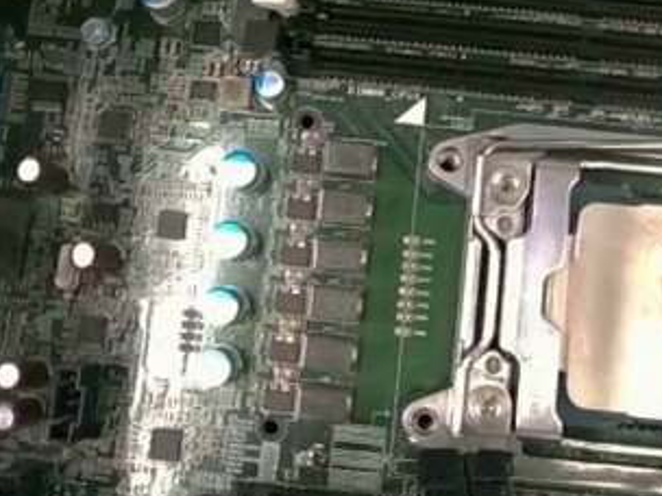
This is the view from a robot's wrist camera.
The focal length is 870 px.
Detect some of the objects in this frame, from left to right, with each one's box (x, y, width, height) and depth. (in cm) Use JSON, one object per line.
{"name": "blue silver capacitor", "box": [198, 285, 50, 43], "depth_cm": 17.7}
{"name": "blue silver capacitor", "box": [209, 220, 50, 41], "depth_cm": 17.9}
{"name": "blue silver capacitor", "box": [216, 148, 50, 43], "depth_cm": 18.1}
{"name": "blue silver capacitor", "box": [253, 67, 37, 42], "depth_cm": 18.4}

